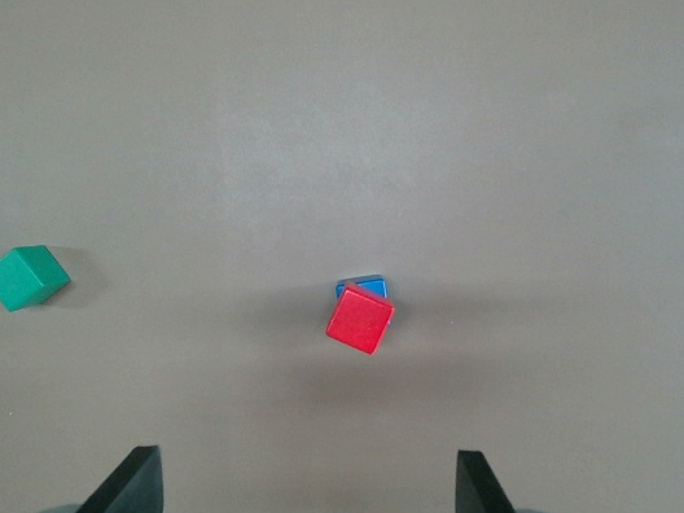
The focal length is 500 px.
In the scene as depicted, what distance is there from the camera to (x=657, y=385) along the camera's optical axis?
55.1 centimetres

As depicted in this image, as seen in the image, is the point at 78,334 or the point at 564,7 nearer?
the point at 564,7

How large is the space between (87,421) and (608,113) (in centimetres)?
67.3

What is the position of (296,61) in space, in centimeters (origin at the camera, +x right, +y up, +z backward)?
(-4.8, 20.5, -53.5)

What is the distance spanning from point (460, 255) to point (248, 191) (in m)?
0.241

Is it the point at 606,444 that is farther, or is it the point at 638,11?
the point at 606,444

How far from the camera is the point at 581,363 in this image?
55.1 centimetres

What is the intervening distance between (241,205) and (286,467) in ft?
0.997

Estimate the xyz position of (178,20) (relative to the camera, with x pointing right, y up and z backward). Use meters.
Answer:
(-0.172, 0.248, -0.535)

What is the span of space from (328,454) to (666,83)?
54.4 cm

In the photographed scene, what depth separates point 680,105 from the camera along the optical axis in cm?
52.7

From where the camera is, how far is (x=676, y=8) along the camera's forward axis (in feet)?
1.707

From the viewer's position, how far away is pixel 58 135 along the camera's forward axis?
0.548 metres

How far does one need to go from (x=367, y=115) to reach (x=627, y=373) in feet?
1.332

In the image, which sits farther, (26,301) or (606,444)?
(606,444)

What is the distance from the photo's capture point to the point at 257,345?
561 millimetres

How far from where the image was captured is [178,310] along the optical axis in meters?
0.560

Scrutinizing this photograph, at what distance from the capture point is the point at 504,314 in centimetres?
54.9

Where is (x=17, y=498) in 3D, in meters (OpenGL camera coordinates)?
(-0.387, -0.288, -0.583)

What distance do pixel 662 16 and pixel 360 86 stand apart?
1.048ft

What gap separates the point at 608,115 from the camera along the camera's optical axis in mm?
530
